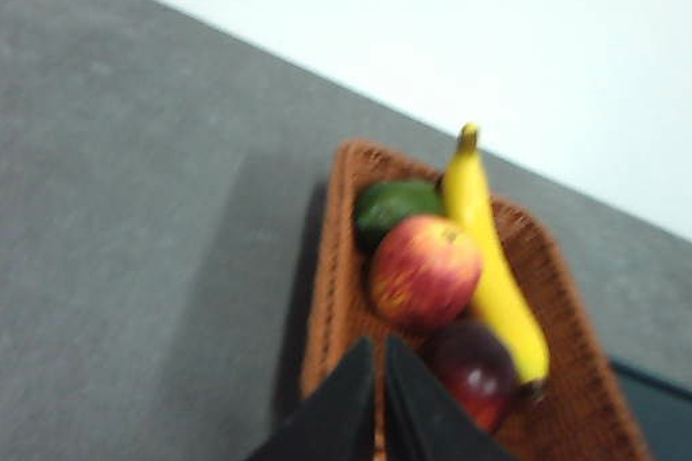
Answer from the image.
Will the fingertips go beyond the green fruit near x=386, y=202 if the gripper is pushed forward 20 centimetres?
A. Yes B. No
B

To bring the basket near x=578, y=438 to the green fruit near x=386, y=202, should the robot move it toward the left or the right side of the image?
A. left B. right
A

In the wrist camera image, which vertical direction is the basket near x=578, y=438 from the yellow banana near x=499, y=306? Select down or up.
A. up B. down
B

Which way across the photo must the yellow banana near x=499, y=306 be dragged so that it reaches the green fruit near x=386, y=202? Select right or left.
A. left B. right
A

In the image, to move the basket near x=578, y=438 to the green fruit near x=386, y=202, is the direction down or up?
A. up B. down
A

